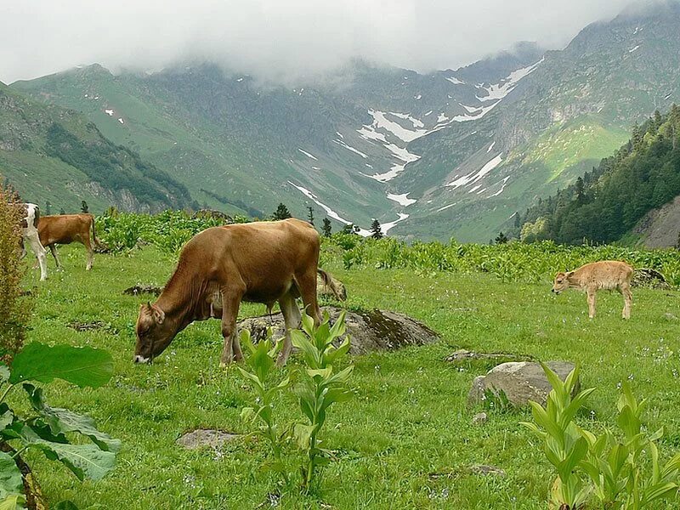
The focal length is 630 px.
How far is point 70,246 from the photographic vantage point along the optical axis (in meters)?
30.0

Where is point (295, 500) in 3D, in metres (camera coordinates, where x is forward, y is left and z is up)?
(6.07, 0.43, -2.36)

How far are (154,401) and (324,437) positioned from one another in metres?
2.92

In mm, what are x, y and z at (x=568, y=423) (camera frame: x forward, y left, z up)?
(4086, -1480, -1094)

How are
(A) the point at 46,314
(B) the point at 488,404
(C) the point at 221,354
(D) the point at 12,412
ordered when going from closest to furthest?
(D) the point at 12,412 → (B) the point at 488,404 → (C) the point at 221,354 → (A) the point at 46,314

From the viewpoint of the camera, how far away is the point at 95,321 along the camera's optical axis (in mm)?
15242

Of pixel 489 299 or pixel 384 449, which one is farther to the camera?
pixel 489 299

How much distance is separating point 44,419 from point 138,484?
2290 mm

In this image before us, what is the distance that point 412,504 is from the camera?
6184 mm

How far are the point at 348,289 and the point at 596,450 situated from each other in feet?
69.3

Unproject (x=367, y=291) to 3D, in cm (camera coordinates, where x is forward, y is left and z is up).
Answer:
(2531, -111, -145)

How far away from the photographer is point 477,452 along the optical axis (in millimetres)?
7961

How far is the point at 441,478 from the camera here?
6.94m

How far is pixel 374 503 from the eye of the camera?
6129 mm

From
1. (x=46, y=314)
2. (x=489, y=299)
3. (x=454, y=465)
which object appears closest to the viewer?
(x=454, y=465)

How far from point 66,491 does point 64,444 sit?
192cm

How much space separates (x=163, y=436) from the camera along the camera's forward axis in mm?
8156

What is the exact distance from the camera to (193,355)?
1309 centimetres

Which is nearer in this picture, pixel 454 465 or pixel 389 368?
pixel 454 465

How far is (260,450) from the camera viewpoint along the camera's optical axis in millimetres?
7625

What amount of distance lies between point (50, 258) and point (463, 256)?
24.5 metres

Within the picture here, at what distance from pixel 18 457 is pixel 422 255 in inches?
1306

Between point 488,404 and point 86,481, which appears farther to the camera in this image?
point 488,404
